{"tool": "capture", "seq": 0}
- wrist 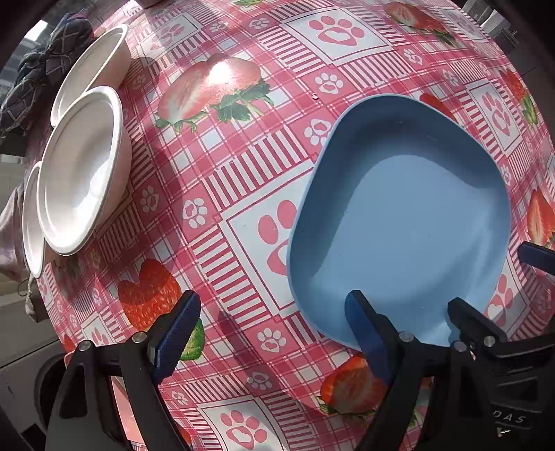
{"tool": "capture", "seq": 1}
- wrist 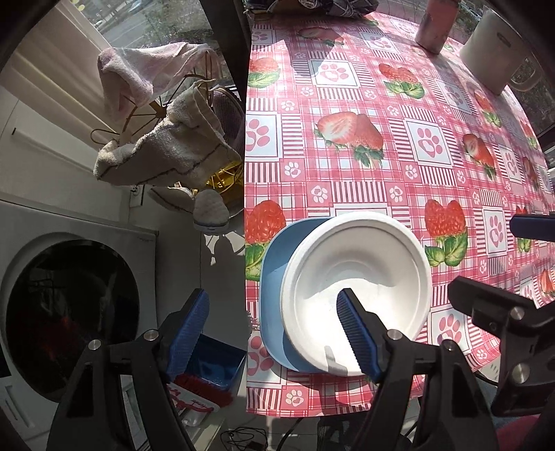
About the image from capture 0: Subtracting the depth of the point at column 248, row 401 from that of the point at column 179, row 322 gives -5 cm.
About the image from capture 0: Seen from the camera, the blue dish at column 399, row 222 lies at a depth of 12 cm.
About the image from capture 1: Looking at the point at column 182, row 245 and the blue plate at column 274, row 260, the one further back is the point at column 182, row 245.
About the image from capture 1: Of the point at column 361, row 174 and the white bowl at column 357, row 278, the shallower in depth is the white bowl at column 357, row 278.
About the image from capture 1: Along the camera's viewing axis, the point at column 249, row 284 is 20 cm out.
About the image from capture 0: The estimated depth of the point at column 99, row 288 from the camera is 15 cm.
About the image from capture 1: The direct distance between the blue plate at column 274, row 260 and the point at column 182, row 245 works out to 74 cm.
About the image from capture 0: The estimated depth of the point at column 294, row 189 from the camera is 12 cm.
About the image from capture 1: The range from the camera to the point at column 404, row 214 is 20 cm.
